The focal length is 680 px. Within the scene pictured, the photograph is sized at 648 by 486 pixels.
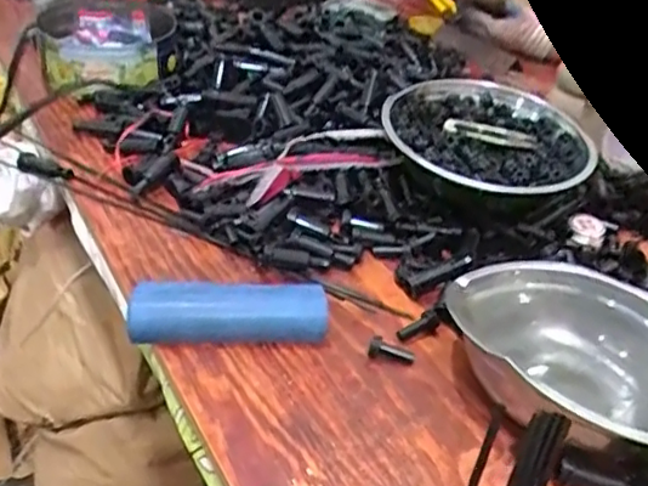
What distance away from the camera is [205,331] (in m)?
0.568

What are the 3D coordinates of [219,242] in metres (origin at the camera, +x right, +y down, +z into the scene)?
(-0.104, -0.001, 0.675)

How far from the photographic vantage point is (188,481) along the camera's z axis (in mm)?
959

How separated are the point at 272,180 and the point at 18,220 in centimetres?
37.8

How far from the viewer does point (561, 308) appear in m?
0.586

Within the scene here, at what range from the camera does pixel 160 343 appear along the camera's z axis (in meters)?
0.568

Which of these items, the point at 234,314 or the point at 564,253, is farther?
the point at 564,253

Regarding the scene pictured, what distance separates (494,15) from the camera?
3.807ft

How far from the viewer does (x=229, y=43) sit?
957 millimetres

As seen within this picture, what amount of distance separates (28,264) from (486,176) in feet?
2.407

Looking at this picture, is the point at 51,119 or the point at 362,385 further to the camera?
the point at 51,119

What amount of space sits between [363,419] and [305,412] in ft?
0.148

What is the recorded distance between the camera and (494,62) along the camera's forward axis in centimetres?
114.7

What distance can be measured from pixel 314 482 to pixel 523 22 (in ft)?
3.162

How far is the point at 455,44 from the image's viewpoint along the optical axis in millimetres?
1206

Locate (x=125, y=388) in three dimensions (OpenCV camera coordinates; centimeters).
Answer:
(-25.9, 18.9, 88.9)

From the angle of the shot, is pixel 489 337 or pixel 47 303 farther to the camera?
pixel 47 303

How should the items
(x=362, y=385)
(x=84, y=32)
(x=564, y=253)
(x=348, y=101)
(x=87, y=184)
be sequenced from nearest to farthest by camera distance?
(x=362, y=385) → (x=564, y=253) → (x=87, y=184) → (x=348, y=101) → (x=84, y=32)

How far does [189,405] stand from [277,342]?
9.3 cm

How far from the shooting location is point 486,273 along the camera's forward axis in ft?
1.968

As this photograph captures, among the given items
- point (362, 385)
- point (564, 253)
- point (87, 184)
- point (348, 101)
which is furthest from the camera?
point (348, 101)

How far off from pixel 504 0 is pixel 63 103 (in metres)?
0.732

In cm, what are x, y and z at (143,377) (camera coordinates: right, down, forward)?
(-23.3, 17.3, 88.0)
